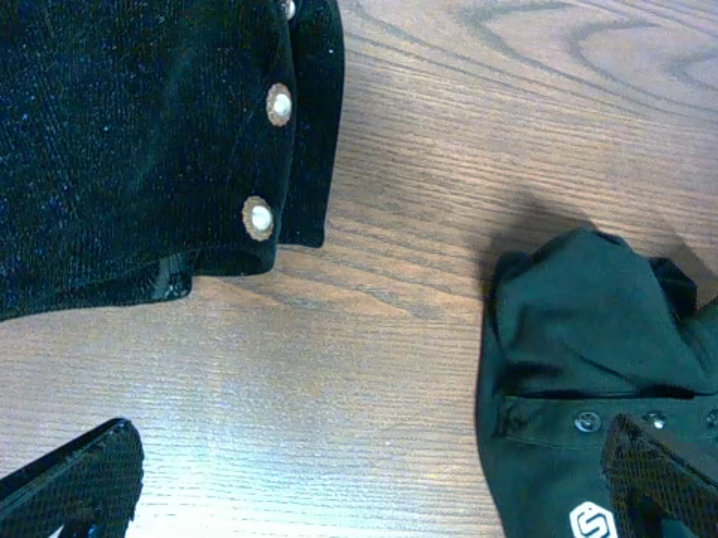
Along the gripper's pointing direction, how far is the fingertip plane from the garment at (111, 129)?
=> 20.1 centimeters from the fingertips.
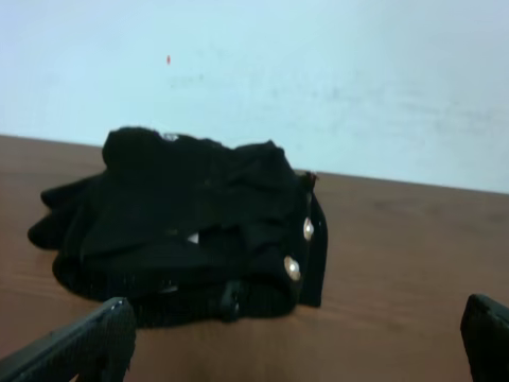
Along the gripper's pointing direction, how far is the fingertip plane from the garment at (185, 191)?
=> 25.8 centimeters from the fingertips.
